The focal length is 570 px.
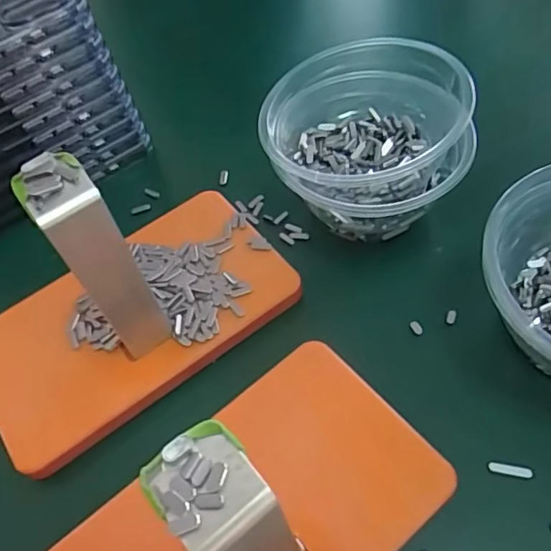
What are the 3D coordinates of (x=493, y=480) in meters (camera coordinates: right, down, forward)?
(0.100, 0.094, 0.261)

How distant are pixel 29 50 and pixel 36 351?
6.57 inches

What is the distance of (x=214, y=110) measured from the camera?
69.0 cm

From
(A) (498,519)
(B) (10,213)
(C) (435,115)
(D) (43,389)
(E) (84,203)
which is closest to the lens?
(E) (84,203)

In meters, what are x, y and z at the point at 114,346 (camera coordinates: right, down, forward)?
(-0.087, 0.038, 0.307)

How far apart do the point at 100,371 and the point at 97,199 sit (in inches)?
4.66

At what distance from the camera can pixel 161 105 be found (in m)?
0.684

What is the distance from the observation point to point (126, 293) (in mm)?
271

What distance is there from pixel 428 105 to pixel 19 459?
29.1 cm

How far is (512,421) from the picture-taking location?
0.276 metres

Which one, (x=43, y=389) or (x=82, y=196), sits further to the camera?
(x=43, y=389)

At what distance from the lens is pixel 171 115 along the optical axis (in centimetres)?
69.4

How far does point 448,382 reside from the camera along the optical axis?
0.957 feet

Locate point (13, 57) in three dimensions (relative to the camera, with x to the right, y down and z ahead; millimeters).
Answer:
(-143, -119, 311)

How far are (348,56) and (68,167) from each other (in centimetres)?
18.8

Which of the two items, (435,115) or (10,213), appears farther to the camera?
(10,213)

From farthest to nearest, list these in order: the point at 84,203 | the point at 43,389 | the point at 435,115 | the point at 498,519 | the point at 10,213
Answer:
1. the point at 10,213
2. the point at 435,115
3. the point at 43,389
4. the point at 498,519
5. the point at 84,203

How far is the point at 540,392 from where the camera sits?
0.283m

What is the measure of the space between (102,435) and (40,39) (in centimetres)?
21.7

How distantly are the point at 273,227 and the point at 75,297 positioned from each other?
12.6cm

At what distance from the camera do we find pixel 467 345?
0.302m

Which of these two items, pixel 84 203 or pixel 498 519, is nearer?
pixel 84 203

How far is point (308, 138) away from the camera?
0.344m
